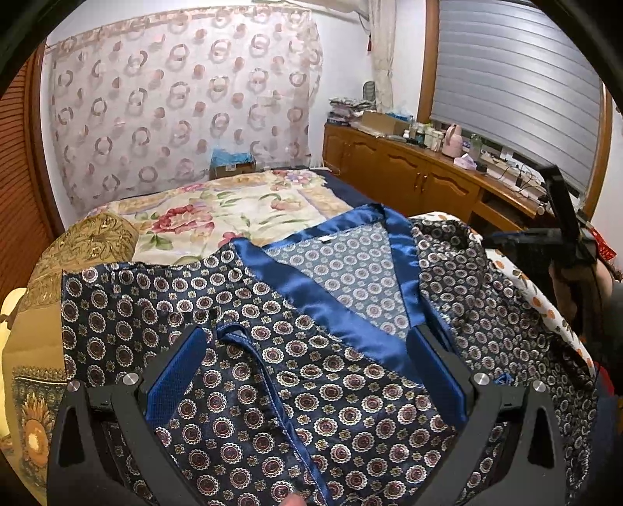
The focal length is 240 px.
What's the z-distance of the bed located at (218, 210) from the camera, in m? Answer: 0.890
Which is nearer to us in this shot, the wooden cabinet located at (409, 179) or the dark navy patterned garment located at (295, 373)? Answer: dark navy patterned garment
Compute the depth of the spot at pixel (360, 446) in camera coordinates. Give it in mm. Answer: 122
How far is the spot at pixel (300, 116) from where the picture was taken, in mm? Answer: 1703
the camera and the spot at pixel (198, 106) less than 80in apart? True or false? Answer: True.
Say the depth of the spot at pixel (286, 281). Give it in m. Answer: 0.230
